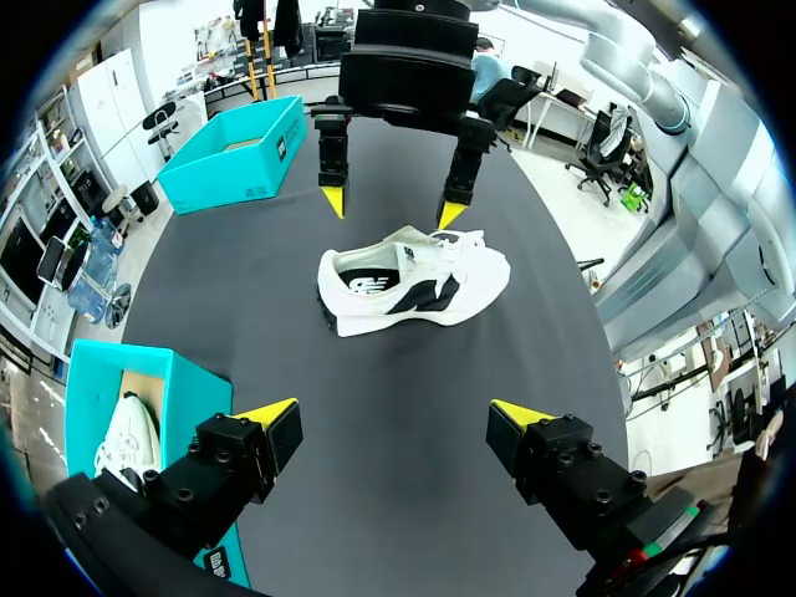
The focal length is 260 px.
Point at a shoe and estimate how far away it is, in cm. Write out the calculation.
Pixel: (440, 276)
Endpoints: (408, 226), (418, 318)
Apparent span = √((418 − 408)² + (318 − 226)²) = 93 px
Physical span ≈ 12.4 cm
Depth = focal length × physical span ÷ apparent span = 260 × 12.4 ÷ 93 = 34.7 cm
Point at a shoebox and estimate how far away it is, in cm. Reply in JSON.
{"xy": [239, 156], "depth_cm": 38.8}
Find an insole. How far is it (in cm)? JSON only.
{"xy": [366, 280], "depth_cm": 35.7}
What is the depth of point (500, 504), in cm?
26.0
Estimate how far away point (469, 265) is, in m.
0.35
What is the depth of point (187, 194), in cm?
42.9
